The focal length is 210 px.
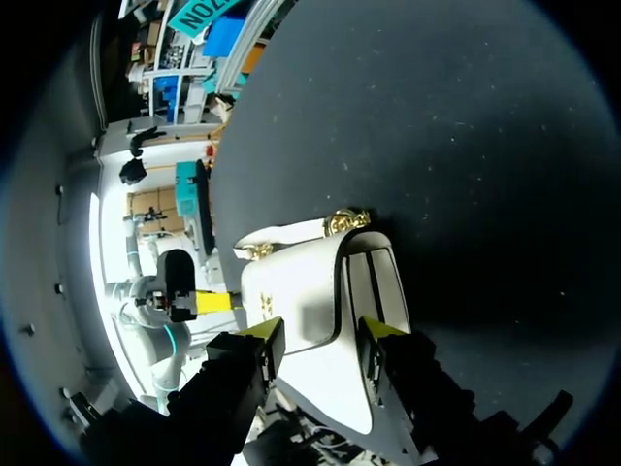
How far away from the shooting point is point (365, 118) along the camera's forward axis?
12.7 centimetres

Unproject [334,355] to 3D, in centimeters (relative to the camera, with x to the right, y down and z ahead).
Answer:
(0.7, 6.4, 10.3)

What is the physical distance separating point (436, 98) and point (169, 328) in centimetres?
50.0

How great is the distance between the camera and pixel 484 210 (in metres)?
0.079

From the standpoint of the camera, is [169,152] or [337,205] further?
[169,152]

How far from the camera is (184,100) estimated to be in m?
2.101

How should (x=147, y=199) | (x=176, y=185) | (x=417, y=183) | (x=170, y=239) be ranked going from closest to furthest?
(x=417, y=183) → (x=176, y=185) → (x=170, y=239) → (x=147, y=199)

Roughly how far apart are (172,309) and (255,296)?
0.505ft

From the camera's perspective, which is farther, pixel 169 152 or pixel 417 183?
pixel 169 152

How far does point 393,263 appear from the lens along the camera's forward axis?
0.392ft

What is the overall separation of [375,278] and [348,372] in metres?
0.056

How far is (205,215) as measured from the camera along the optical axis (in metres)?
1.239

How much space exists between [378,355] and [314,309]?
0.045 meters

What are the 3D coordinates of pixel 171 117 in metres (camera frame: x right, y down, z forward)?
(-2.425, -1.997, 2.208)

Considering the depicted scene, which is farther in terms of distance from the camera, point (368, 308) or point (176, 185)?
point (176, 185)

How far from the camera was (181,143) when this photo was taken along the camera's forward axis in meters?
2.465

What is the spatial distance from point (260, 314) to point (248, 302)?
0.132ft

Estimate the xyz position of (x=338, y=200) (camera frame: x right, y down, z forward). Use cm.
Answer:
(1.4, -3.3, 16.3)

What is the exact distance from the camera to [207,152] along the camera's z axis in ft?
9.652

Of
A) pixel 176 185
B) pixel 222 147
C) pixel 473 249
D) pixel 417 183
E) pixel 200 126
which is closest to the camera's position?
pixel 473 249

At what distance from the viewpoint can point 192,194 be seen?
118.2 centimetres

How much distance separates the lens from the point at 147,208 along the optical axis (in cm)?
227.0

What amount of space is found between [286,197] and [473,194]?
189 millimetres
